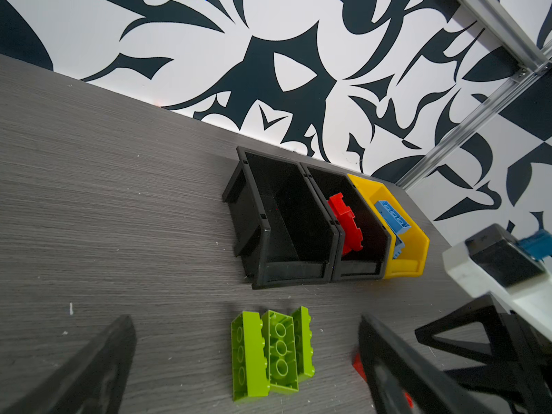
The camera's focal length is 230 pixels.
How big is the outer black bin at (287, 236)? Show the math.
Real span: about 18.4 cm
Edge pixels: (267, 155), (295, 284)
Span in pixels = sqrt((295 - 267)^2 + (284 - 155)^2) = 132 px
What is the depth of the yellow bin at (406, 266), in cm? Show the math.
Real span: about 18.4 cm
Edge pixels: (380, 182), (412, 276)
Span in pixels = sqrt((412 - 380)^2 + (276 - 182)^2) = 99 px
Depth = focal length * real span / span in pixels = 230 * 18.4 / 99 = 42.7 cm
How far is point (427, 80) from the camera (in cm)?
63.3
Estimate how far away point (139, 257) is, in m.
0.26
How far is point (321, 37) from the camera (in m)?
0.50
